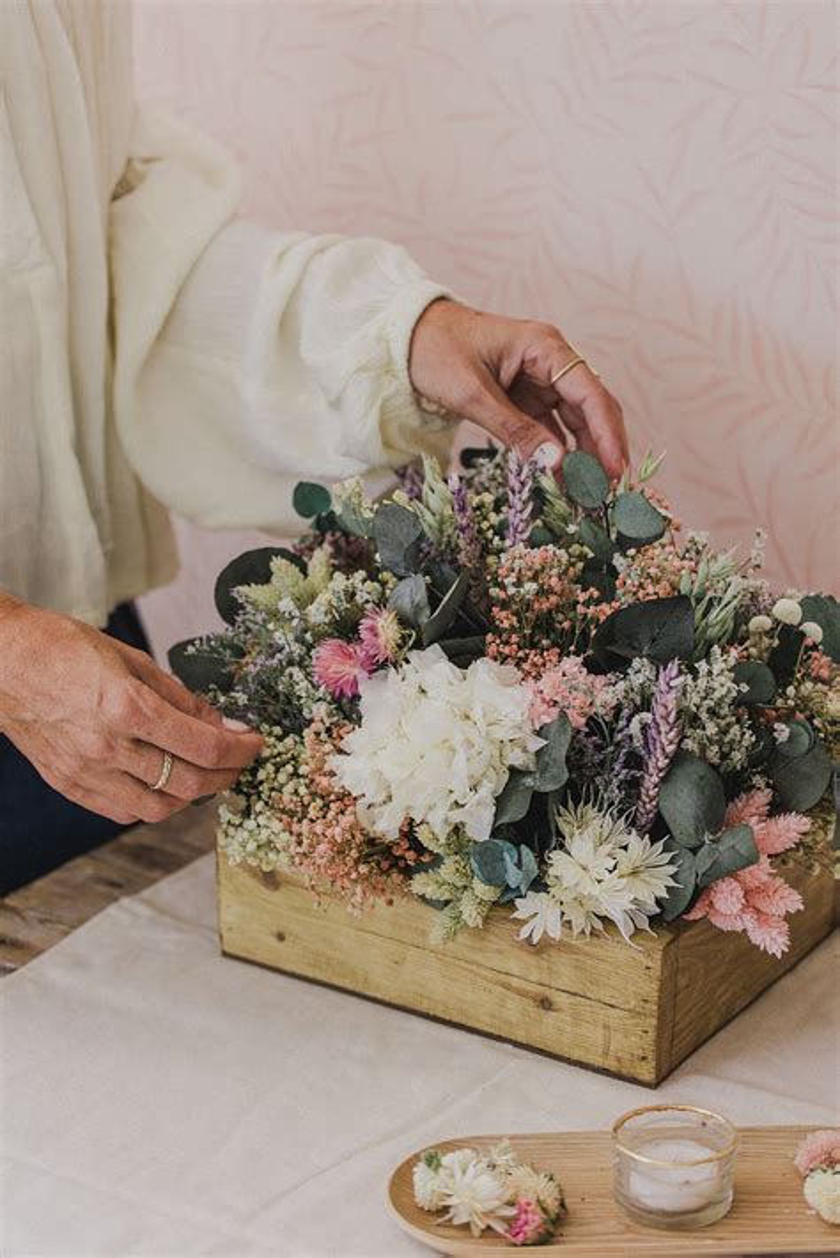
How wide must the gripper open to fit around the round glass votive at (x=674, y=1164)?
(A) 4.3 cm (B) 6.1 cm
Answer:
B
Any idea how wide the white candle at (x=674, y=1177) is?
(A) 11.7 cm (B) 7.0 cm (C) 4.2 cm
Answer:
C
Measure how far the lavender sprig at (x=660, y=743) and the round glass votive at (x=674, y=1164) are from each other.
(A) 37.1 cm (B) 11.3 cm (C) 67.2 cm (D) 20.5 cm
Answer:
D
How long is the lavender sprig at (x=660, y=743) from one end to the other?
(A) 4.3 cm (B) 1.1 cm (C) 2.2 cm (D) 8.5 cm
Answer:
D
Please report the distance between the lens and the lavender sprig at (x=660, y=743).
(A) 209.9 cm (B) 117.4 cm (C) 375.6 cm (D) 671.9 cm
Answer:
B
